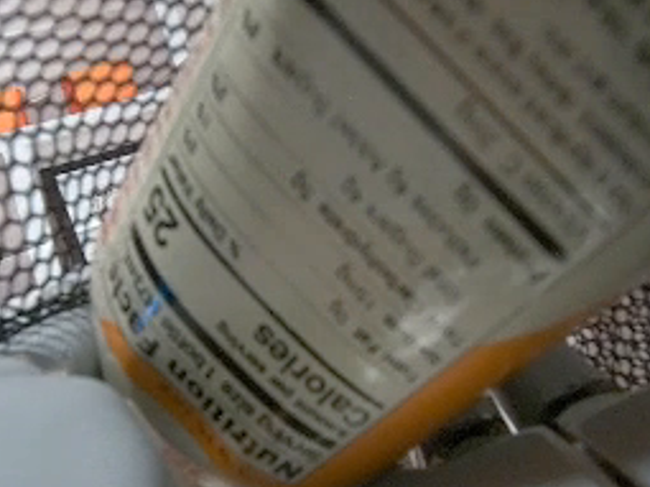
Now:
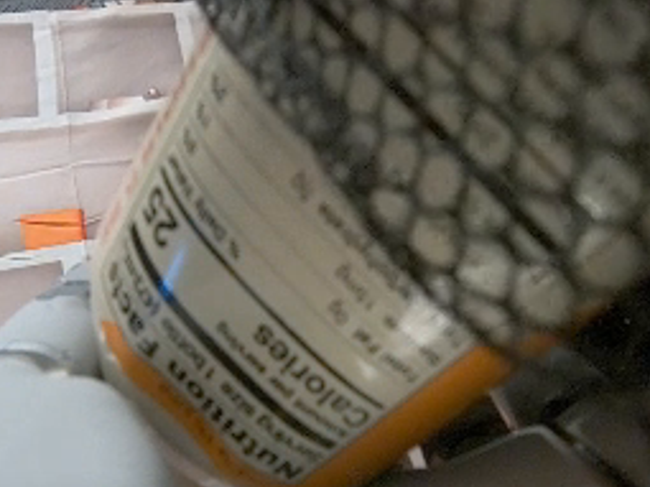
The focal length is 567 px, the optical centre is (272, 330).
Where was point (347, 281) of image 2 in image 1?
moved
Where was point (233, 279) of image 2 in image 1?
moved
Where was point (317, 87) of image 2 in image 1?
moved
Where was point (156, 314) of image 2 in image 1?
moved
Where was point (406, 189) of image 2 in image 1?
moved
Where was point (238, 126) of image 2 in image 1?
moved
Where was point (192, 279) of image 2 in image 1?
moved
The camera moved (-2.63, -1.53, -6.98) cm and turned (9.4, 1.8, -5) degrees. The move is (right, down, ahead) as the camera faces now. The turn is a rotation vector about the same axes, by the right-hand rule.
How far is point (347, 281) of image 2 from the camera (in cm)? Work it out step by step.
Same point in image 1: it moved, so can't triangulate
Estimated depth ≈ 6.0 cm
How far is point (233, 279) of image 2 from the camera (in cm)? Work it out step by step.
Same point in image 1: it moved, so can't triangulate
Estimated depth ≈ 6.3 cm
